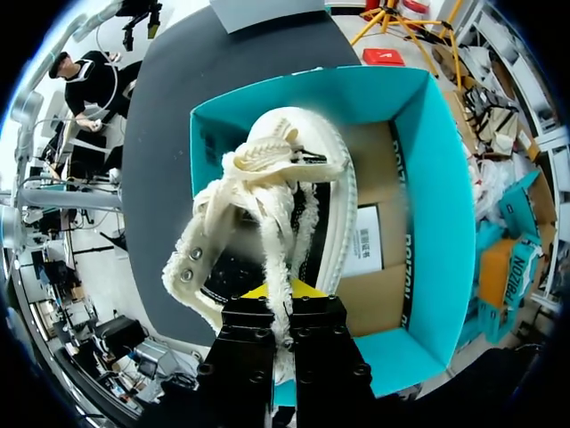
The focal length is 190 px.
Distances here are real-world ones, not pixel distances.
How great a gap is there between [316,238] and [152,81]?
2.239 feet

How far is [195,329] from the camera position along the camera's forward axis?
1.143 ft

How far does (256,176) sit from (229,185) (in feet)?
0.054

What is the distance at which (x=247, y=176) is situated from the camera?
0.327 ft

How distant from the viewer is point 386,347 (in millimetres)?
225

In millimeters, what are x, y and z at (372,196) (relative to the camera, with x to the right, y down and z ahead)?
(141, -24, 281)

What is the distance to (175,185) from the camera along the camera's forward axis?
349 millimetres

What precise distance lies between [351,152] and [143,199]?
473 millimetres

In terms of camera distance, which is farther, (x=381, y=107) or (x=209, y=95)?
(x=209, y=95)

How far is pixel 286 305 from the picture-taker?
0.267 ft

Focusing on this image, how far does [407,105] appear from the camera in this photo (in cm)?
19.8

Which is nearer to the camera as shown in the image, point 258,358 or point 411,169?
point 258,358

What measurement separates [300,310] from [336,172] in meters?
0.084

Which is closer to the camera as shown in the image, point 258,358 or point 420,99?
point 258,358

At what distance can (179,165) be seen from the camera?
1.142 ft

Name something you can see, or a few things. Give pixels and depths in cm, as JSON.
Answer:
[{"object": "shoe", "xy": [268, 204], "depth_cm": 9.8}, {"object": "box", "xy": [427, 178], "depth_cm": 19.7}]

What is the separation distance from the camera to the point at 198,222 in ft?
0.343

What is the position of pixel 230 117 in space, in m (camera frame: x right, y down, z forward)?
(-0.069, -0.118, 0.207)
